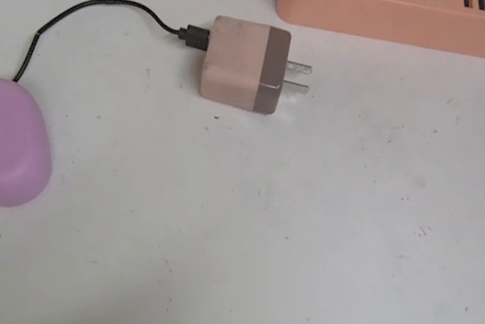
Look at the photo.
Operator: If the robot must leave behind whichever item appears nearer the top of the photo, which of the orange power strip or the pink-and-brown charger does it take?
Robot: The pink-and-brown charger
Operator: Knock the pink-and-brown charger into the orange power strip: which way does the orange power strip go on camera, left or right?
Robot: Right
Operator: If I pad the canvas so the orange power strip ends up centred, which side needs the extra padding, right or left?
Robot: Right
